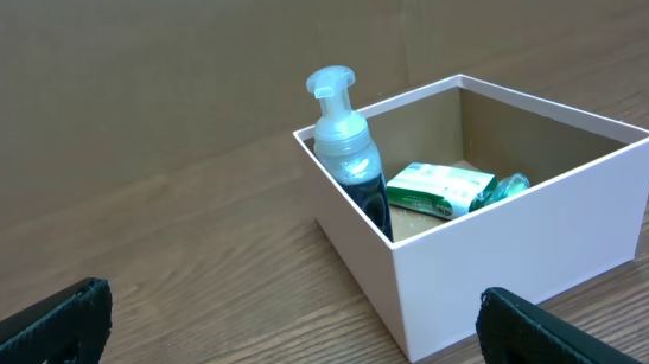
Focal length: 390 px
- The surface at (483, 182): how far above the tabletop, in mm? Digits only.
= 32
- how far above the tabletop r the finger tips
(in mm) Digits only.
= 174
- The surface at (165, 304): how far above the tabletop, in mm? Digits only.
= 0
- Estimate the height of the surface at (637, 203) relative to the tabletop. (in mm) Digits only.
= 55
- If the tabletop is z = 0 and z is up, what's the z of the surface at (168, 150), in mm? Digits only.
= 32
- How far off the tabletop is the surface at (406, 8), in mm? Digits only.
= 129
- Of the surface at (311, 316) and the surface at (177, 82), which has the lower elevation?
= surface at (311, 316)
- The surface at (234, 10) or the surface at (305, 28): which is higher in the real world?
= surface at (234, 10)
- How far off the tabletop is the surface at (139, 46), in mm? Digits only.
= 189
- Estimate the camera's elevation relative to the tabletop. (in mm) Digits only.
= 248
